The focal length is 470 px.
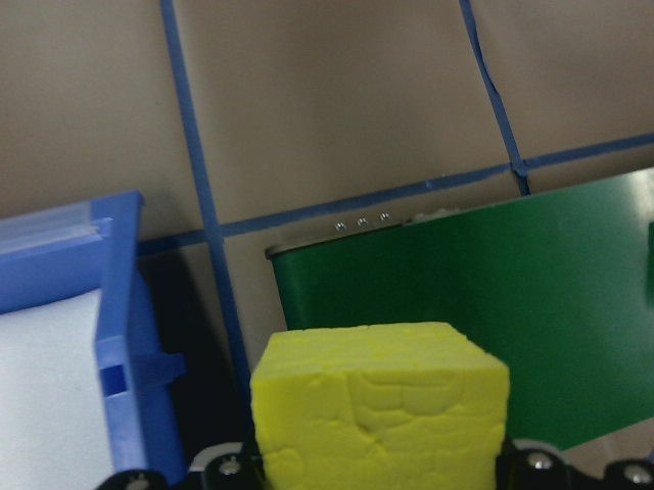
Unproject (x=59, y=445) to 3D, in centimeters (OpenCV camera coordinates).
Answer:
(-15.0, 11.1, 26.1)

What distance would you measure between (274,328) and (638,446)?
277mm

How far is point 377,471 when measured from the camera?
10.8 centimetres

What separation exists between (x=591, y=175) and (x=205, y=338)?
32.5cm

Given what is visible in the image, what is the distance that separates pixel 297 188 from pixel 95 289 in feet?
0.491

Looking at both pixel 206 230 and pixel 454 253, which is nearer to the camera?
pixel 454 253

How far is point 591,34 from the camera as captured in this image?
0.412 meters

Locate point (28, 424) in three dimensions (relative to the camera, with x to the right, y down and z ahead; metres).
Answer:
(-0.168, 0.099, 0.262)

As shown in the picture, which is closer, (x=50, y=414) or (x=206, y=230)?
(x=50, y=414)

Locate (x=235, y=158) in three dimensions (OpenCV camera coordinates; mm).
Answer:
(-70, -64, 345)

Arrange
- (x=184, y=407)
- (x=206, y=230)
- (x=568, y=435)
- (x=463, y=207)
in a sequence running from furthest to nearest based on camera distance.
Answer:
(x=463, y=207)
(x=206, y=230)
(x=184, y=407)
(x=568, y=435)

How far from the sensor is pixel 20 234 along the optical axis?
25.0 centimetres

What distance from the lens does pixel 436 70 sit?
15.09 inches

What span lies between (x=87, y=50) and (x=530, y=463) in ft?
1.253

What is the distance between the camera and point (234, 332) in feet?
1.046

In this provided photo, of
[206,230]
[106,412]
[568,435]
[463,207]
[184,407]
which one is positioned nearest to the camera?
[106,412]

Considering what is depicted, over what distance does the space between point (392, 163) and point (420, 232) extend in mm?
101

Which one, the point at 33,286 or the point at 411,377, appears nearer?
the point at 411,377

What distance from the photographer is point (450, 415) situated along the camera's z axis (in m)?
0.108

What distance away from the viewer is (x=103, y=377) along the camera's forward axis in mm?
175

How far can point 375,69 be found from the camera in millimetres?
376

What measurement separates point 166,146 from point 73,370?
16.1cm

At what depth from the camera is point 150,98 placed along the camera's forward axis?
1.135 feet
